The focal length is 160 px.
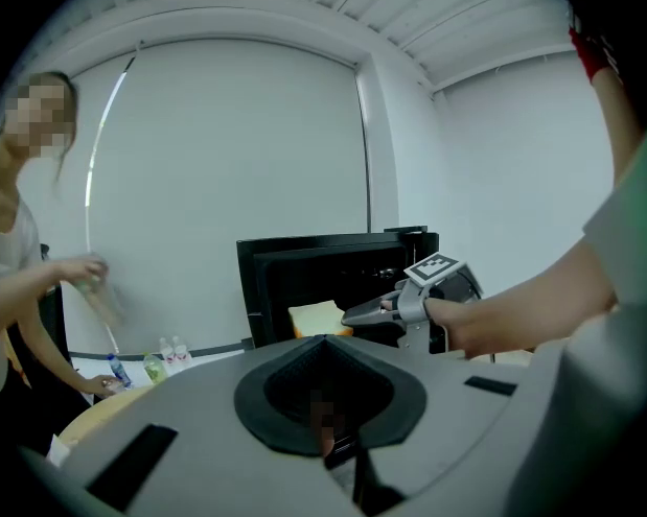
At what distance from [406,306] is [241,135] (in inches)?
39.61

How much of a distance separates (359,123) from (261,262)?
134.5 centimetres

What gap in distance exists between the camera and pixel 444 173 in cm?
117.7

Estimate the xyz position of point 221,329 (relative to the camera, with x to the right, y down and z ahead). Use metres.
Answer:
(-0.549, 0.384, 0.719)

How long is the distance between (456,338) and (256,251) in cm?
26.2

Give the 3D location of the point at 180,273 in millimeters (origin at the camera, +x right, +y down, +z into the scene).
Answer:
(-690, 71, 605)

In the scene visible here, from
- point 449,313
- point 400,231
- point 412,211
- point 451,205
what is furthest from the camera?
point 451,205

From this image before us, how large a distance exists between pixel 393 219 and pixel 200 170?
44.03 inches

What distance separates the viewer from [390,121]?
82.2 centimetres

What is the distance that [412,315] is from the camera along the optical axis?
0.503ft

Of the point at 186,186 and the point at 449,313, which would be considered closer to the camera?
the point at 449,313

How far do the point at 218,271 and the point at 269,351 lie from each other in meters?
0.78

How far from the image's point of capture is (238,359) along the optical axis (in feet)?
0.23

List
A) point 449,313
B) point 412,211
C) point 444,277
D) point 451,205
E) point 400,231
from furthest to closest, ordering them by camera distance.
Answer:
1. point 451,205
2. point 412,211
3. point 400,231
4. point 444,277
5. point 449,313

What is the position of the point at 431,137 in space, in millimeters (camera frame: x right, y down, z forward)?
(983, -1103, 1065)

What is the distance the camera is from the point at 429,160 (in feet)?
3.41

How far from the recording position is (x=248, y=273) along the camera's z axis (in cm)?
20.9

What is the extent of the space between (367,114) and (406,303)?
4.722ft

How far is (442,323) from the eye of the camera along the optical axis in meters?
0.14

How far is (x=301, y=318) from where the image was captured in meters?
0.29

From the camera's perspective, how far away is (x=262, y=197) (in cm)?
76.0

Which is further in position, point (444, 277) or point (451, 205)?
point (451, 205)
